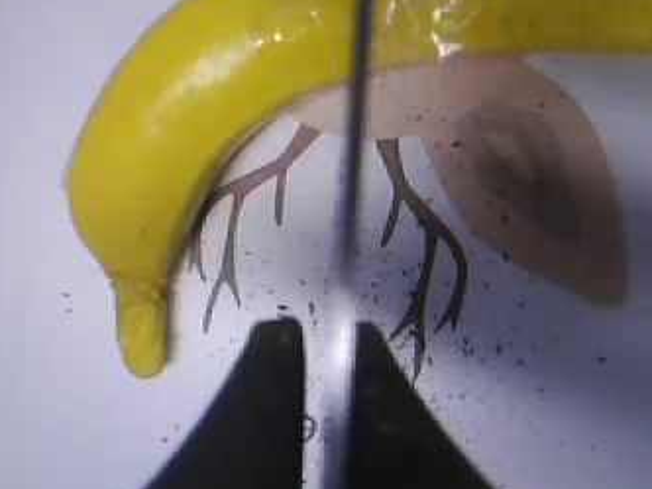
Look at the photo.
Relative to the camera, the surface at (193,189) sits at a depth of 22.1 cm.
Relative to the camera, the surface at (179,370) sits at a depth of 24.9 cm.
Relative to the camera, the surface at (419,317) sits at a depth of 24.0 cm.
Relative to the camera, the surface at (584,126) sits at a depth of 23.1 cm.
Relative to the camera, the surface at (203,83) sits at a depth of 20.8 cm.
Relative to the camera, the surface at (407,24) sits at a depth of 20.3 cm.
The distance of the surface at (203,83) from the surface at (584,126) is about 9.2 cm.
